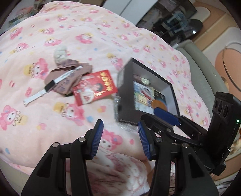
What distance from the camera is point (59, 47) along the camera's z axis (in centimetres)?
25.3

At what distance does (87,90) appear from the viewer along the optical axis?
27.1 centimetres

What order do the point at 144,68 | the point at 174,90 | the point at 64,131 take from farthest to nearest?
the point at 174,90 → the point at 144,68 → the point at 64,131

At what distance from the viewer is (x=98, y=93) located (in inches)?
11.06

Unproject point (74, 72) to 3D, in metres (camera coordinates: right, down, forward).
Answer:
(-0.140, -0.082, 0.256)

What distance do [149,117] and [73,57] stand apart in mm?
354

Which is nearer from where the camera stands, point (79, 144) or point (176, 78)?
point (79, 144)

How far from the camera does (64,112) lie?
0.228 metres

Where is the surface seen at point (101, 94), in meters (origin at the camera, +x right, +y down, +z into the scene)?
(-0.058, -0.013, 0.284)

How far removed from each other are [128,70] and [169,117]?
23.8 centimetres

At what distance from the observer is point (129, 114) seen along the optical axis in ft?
0.830

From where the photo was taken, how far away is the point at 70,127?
8.04 inches

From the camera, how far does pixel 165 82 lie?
45.8cm

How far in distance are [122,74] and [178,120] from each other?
10.99 inches

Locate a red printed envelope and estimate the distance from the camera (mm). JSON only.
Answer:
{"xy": [95, 87], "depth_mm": 281}

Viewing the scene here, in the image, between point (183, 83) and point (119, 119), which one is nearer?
point (119, 119)

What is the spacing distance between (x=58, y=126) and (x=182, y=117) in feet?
0.918

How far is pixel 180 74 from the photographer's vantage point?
77.6 cm
